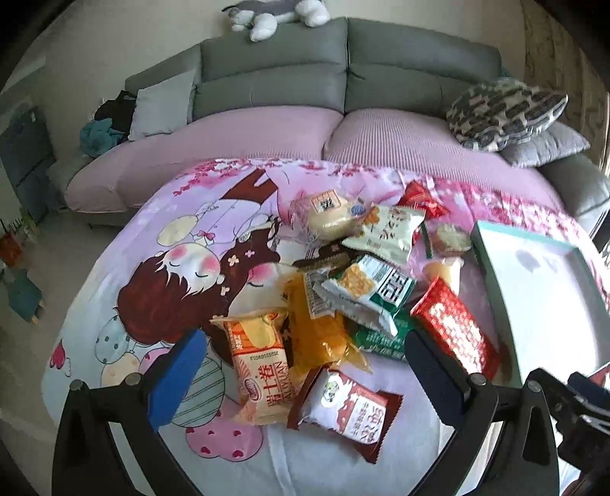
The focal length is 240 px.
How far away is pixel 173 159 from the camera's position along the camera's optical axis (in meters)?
0.60

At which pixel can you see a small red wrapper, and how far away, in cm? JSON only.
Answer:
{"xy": [419, 198], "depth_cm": 25.7}

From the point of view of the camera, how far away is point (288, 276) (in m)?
0.25

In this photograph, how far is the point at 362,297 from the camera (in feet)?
0.52

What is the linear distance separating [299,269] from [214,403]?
15.4cm

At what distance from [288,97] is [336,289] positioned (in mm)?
1003

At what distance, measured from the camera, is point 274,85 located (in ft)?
2.69

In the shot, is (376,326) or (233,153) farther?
(233,153)

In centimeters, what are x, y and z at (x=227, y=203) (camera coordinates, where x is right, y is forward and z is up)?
(-11.8, 33.8, 9.0)

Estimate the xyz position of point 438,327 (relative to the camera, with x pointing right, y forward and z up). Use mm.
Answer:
(112, 167, -54)

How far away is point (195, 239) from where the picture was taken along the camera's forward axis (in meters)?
0.29

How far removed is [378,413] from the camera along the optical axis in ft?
0.46

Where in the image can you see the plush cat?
(278, 15)

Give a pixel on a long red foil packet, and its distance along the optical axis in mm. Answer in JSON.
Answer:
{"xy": [455, 330], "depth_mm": 168}

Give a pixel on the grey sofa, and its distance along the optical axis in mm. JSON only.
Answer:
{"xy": [381, 76], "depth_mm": 711}

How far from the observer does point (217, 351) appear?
198 mm

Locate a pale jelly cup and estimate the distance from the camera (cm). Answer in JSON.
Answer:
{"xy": [444, 271], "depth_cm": 20.2}

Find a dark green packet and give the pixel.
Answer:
(381,335)

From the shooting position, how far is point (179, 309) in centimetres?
22.6

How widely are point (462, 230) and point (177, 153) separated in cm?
78.0

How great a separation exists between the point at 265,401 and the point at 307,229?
0.18m

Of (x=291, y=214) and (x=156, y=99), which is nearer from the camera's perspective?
(x=291, y=214)

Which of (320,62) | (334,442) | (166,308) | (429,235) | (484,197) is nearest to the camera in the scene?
(334,442)
